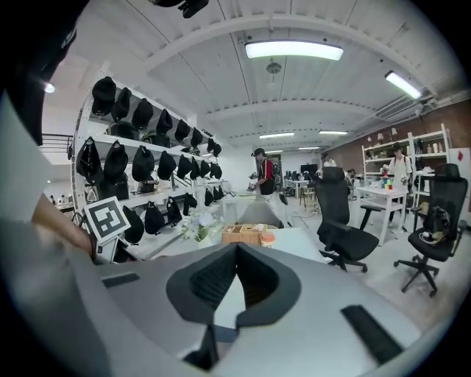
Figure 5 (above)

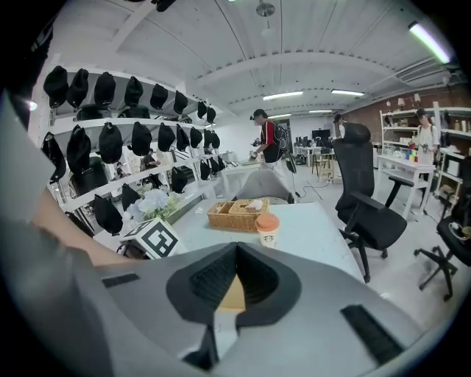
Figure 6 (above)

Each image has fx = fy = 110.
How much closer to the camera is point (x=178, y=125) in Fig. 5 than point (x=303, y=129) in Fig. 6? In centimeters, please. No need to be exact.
381 cm
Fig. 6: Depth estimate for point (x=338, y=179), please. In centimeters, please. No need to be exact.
Roughly 231 cm
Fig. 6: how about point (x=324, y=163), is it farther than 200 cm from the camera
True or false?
True
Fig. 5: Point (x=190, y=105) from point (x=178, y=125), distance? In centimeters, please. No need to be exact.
Roughly 165 cm
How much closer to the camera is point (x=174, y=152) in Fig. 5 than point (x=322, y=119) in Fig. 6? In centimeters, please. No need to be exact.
335 cm
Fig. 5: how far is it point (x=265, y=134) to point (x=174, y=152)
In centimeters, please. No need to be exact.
Roughly 348 cm
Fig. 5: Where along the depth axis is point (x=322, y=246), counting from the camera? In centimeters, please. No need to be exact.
Roughly 138 cm
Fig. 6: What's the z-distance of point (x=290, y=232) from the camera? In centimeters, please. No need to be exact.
Roughly 42 cm
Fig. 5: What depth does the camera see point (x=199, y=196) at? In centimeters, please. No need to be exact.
Roughly 228 cm
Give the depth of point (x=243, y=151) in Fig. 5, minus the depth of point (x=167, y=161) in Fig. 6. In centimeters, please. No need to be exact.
174 cm
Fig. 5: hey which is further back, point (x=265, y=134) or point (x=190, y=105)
Point (x=265, y=134)
